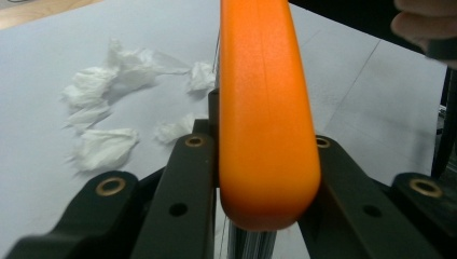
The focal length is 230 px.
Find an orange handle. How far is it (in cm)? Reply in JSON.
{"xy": [268, 157], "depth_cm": 6.5}
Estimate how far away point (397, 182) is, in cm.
6.5
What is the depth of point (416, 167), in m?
0.235
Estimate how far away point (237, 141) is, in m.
0.067
